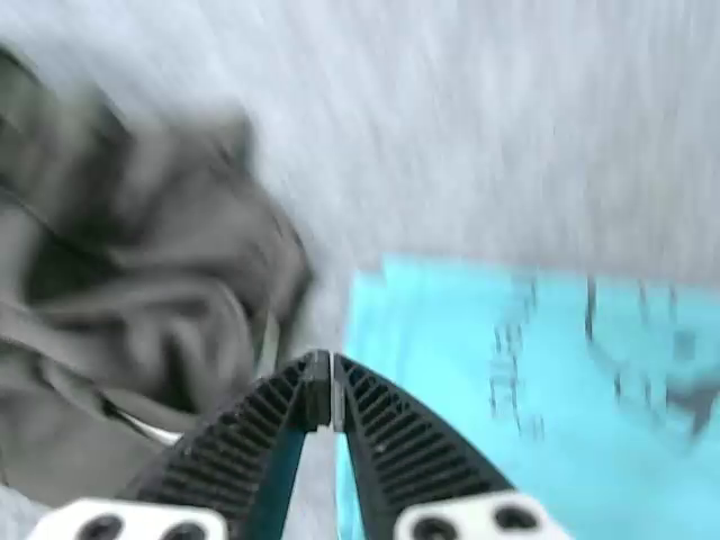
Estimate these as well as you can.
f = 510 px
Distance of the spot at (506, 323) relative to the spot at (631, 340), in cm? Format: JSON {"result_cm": 5.8}
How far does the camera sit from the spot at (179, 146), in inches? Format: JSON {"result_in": 9.1}
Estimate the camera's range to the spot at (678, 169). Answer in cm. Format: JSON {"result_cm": 23.0}
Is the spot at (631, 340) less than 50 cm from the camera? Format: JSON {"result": true}
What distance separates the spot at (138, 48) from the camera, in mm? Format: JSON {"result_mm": 227}
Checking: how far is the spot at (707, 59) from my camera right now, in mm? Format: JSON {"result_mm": 223}
